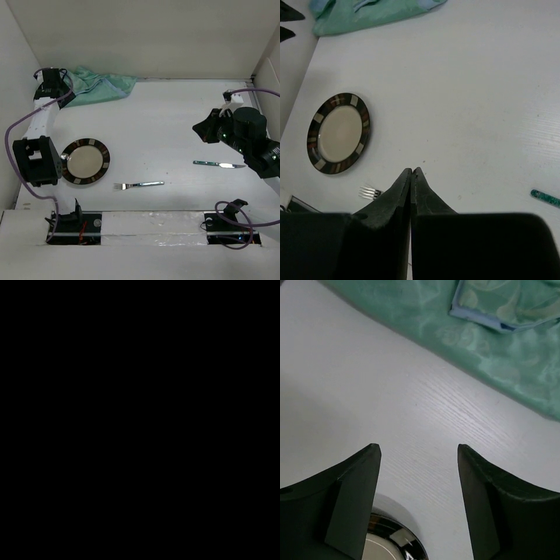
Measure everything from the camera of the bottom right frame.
From the lens, the crumpled green cloth near column 512, row 344 is about 0.306 metres away.
Measured sideways from the fingers, the position of the crumpled green cloth near column 512, row 344 is 0.123 metres right.
